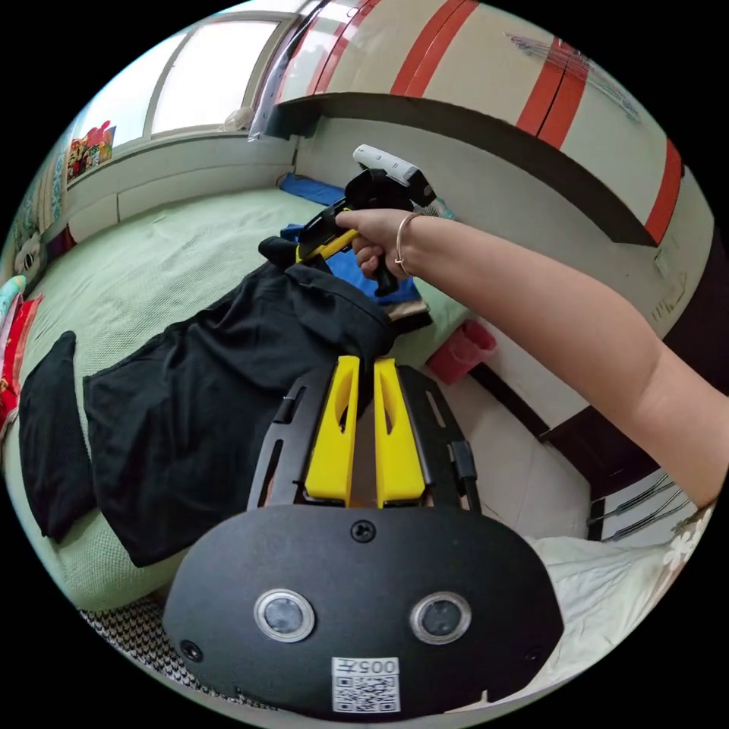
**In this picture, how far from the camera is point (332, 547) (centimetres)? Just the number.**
4.4

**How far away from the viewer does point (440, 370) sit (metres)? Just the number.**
1.393

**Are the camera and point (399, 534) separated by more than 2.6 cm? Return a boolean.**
True

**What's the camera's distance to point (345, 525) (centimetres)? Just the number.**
4.9

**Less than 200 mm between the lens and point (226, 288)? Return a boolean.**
False

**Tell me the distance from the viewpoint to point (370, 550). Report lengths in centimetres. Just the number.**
4.3

